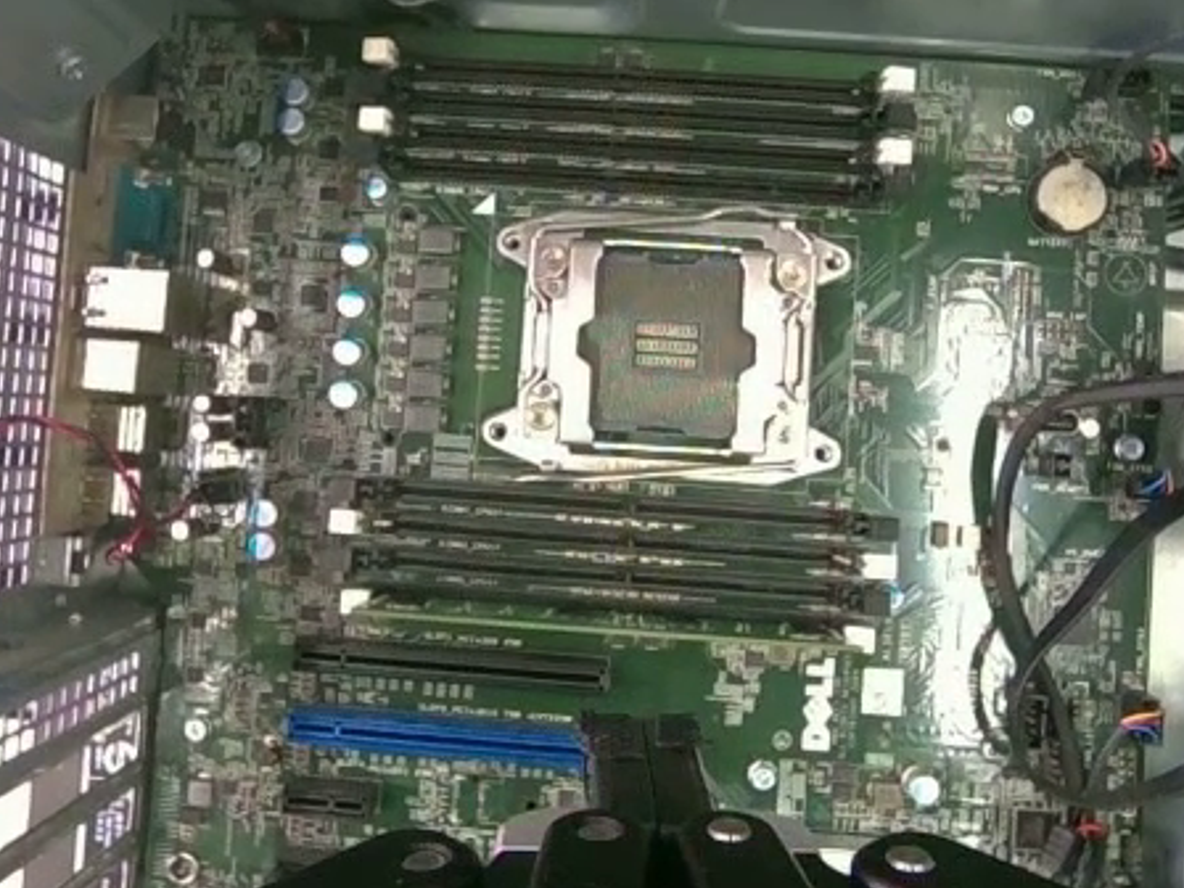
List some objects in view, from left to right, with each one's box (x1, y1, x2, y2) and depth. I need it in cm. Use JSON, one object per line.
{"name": "black RAM slot", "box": [283, 777, 381, 819], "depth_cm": 30.1}
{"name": "blue PCIe slot", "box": [288, 706, 584, 772], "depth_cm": 29.9}
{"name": "black RAM slot", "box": [296, 637, 610, 692], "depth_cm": 30.1}
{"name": "black RAM slot", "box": [349, 552, 885, 626], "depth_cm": 30.3}
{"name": "black RAM slot", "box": [381, 148, 883, 206], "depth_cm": 31.0}
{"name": "black RAM slot", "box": [386, 510, 854, 574], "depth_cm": 30.2}
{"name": "black RAM slot", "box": [391, 61, 877, 116], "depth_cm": 31.0}
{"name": "black RAM slot", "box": [402, 95, 875, 143], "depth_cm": 30.6}
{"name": "silver CPU socket", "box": [481, 211, 851, 486], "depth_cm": 30.4}

